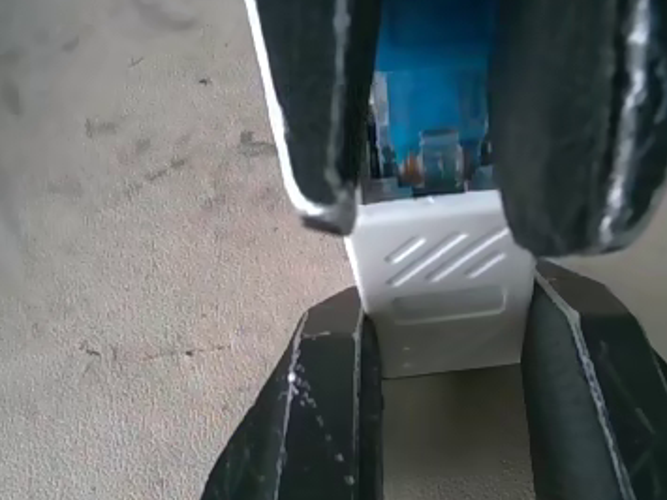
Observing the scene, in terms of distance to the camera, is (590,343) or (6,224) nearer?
(590,343)

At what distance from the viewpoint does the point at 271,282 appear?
10.5 cm

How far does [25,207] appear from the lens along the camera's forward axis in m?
0.12

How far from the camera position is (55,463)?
0.10m

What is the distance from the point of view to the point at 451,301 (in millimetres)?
86

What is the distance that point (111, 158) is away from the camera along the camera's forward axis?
120 mm

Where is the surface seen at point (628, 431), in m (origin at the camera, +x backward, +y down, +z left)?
(-0.062, 0.016, -0.025)

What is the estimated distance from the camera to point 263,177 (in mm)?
115

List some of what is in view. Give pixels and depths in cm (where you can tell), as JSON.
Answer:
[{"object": "white coupler", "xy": [433, 288], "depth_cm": 8.4}, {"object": "clear plug", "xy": [427, 155]}]

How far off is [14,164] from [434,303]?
74mm

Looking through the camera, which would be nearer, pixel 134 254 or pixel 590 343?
pixel 590 343

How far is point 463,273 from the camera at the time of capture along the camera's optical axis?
0.08 m

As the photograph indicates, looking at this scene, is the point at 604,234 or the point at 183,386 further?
the point at 183,386

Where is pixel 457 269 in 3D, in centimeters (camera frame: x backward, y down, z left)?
(-8.2, 0.2, -1.4)

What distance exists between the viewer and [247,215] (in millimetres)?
112

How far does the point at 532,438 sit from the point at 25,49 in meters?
0.11

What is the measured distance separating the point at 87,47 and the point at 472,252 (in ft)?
0.28

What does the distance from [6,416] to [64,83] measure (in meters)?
0.06
